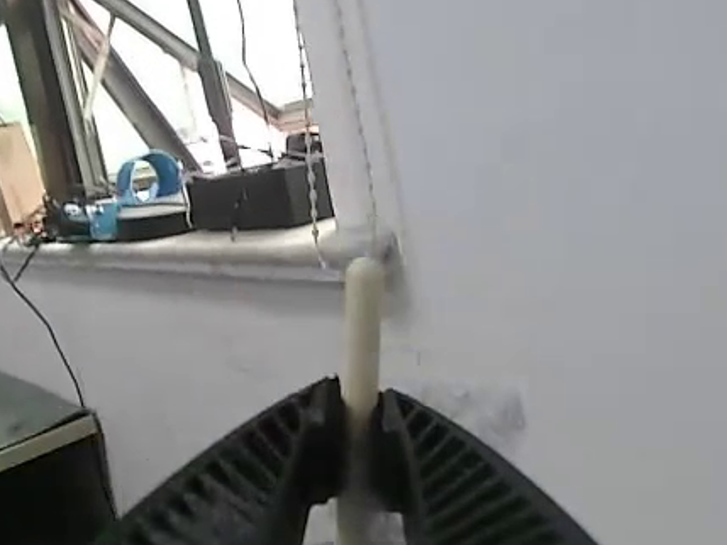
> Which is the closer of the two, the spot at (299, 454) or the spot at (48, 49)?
the spot at (299, 454)
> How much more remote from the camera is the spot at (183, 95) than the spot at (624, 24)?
35.7 in
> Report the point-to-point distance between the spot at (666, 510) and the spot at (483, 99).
9.9 in
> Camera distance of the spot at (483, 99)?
17.3 in
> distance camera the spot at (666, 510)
16.2 in
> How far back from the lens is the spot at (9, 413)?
46.5 in
